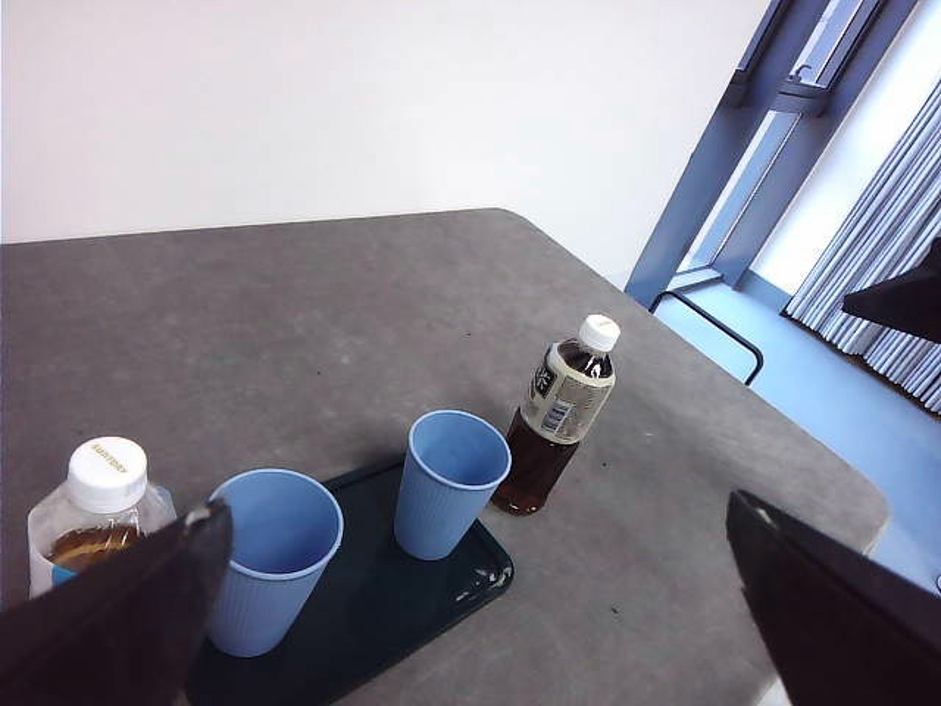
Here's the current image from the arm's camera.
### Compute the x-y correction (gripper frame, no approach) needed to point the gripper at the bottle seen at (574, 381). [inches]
3.0 right and 5.7 down

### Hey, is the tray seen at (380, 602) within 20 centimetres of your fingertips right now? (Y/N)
N.

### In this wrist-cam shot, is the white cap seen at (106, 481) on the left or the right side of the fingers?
left

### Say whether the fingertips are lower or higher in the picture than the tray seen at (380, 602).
Higher.

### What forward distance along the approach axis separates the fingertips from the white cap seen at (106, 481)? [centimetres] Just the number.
14.4

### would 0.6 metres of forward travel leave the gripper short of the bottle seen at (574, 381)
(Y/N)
N.

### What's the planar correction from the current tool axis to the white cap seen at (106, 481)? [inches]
6.3 left and 3.2 down

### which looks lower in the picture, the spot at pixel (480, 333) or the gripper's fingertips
The gripper's fingertips.

